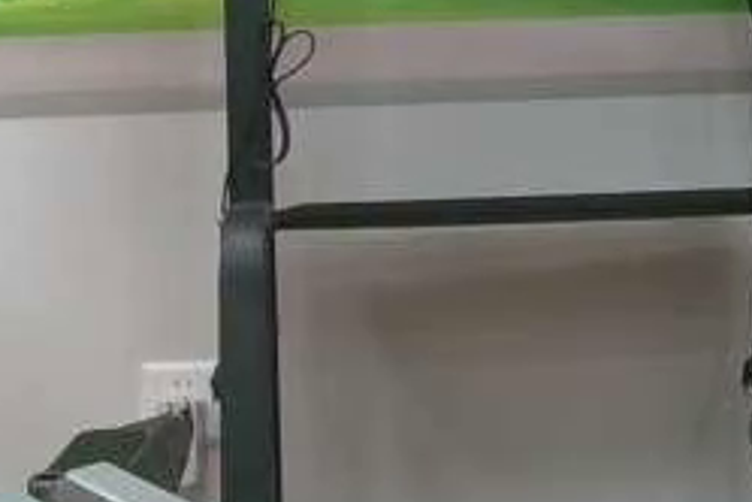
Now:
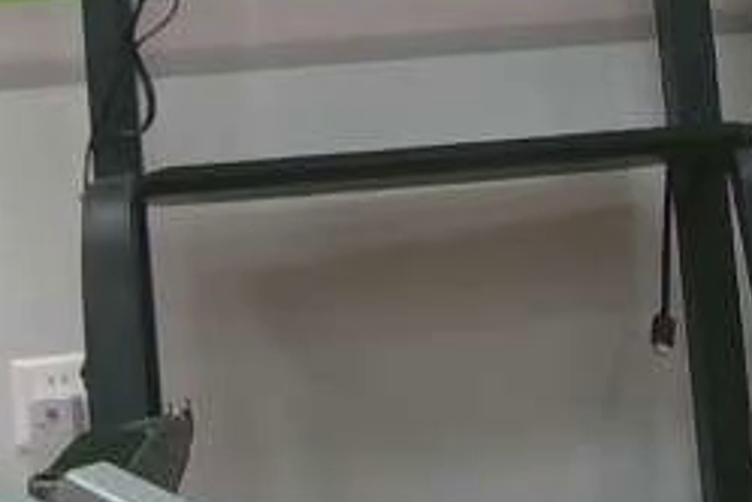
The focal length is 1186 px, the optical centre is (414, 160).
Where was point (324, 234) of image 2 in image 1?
[436, 261]
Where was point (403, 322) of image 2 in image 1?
[506, 347]
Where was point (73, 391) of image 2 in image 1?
[199, 396]
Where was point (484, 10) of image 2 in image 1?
[597, 56]
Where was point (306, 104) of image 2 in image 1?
[425, 138]
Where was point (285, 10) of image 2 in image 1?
[409, 49]
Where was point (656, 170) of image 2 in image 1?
out of view
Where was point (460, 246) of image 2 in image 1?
[563, 278]
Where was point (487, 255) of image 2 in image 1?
[589, 288]
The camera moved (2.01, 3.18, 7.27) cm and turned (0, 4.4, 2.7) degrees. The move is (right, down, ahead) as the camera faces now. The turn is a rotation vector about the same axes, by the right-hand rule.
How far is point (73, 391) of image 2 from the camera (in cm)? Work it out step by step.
Same point in image 1: (199, 396)
Lens distortion: small
Corrected for the turn = (199, 396) rotated by (0, -4.4, -2.7) degrees = (115, 412)
Parallax in x = 115 − 73 = 42 px
Pixels from centre = 115 − 414 = -299 px
Depth = (focal length × move right − pixels from centre × move ahead) / parallax = (1186 × 2.01 − (-299) × 7.27) / 42 = (2383.86 − (-2173.73)) / 42 = 4557.59 / 42 = 108.5 cm
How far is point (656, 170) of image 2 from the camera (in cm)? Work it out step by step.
Same point in image 1: out of view, so can't triangulate
Depth ≈ 117.2 cm
